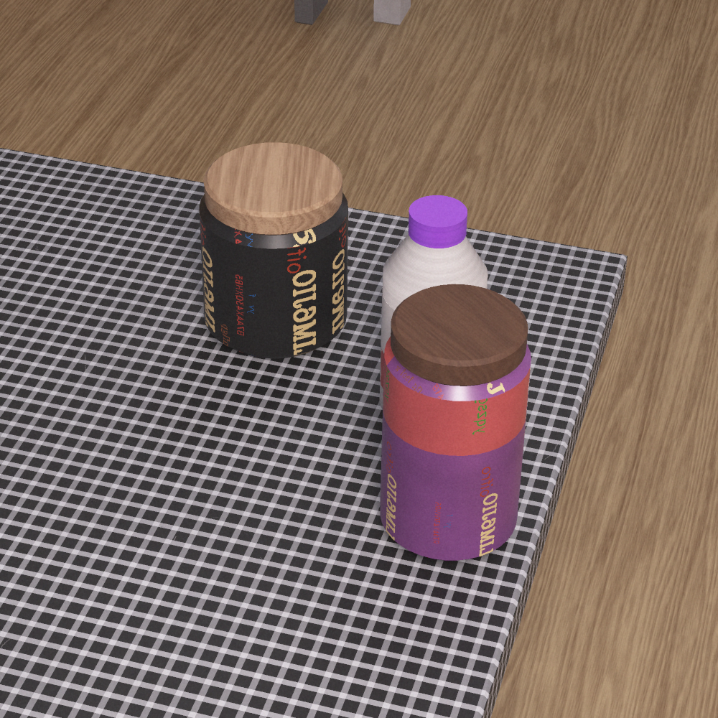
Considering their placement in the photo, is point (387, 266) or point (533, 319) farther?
point (533, 319)

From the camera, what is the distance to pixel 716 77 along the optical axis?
9.782 feet

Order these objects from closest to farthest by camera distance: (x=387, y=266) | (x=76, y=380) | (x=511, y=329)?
1. (x=511, y=329)
2. (x=387, y=266)
3. (x=76, y=380)

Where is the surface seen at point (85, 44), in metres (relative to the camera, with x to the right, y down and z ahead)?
(-0.453, -0.521, 3.042)

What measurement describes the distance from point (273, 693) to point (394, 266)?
0.774 feet

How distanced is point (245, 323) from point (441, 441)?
20.2 centimetres

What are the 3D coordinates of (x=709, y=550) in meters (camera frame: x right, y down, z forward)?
(0.401, 0.219, 2.100)

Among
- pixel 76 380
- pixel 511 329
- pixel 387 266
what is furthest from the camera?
pixel 76 380

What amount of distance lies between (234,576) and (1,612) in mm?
114

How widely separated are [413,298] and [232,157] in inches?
7.82

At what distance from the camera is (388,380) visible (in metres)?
0.868

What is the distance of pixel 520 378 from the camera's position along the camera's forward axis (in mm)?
858

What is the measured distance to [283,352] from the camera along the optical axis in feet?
3.393

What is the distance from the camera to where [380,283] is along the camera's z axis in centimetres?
110.4

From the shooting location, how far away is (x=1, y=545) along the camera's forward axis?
0.919m

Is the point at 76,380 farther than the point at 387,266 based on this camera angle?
Yes

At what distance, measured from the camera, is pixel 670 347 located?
7.884 feet

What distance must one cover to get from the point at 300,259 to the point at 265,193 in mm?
41

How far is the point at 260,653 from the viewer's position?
86.4cm

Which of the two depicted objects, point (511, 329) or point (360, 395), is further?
point (360, 395)

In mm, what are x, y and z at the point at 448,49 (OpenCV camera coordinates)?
(148, -513, 3045)

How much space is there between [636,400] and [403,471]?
4.817 feet

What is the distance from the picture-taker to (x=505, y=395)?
0.852 m
